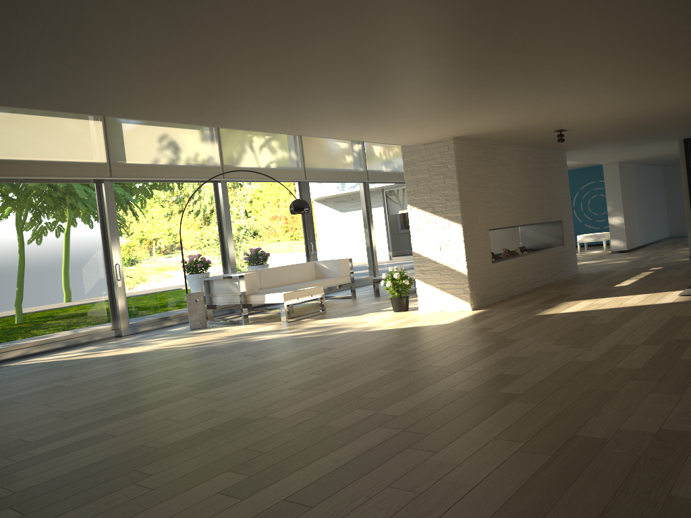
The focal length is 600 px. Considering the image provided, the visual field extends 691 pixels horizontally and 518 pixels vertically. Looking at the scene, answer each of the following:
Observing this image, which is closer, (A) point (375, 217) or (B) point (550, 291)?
(B) point (550, 291)

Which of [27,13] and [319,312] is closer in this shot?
[27,13]

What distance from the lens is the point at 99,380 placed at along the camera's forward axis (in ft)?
16.5

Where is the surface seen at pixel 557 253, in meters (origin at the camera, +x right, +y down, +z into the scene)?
(3.17, 0.04, 8.94)

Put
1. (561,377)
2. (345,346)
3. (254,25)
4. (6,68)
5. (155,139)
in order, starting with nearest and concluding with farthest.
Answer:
(254,25) → (6,68) → (561,377) → (345,346) → (155,139)

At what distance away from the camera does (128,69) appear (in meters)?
3.09

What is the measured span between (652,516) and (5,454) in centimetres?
314

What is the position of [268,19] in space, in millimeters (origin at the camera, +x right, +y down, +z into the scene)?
(-337, -1022, 2633)

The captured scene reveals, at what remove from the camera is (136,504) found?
2.38m

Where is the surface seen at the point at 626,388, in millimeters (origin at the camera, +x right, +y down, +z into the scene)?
(1495, 728, 3182)

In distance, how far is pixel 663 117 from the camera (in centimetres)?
693

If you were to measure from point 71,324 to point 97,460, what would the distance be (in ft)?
16.5

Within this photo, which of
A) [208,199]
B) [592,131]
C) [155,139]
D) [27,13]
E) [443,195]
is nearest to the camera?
[27,13]

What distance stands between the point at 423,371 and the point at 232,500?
2.03m

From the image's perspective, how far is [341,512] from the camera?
6.89ft

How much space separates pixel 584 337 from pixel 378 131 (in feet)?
8.71

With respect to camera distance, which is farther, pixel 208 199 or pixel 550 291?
pixel 208 199

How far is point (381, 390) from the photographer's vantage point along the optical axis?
12.1 ft

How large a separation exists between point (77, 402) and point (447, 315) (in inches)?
150

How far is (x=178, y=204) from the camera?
8.75 metres

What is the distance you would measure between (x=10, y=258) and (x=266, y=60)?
5.26m

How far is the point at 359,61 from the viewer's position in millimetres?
3418

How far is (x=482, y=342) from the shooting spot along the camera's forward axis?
4829mm
